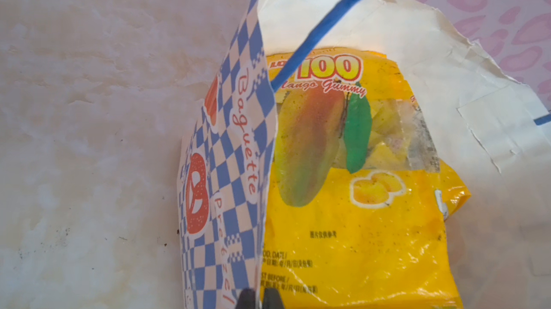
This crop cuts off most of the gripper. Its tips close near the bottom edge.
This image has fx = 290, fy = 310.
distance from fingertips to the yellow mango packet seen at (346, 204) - 9.0 centimetres.
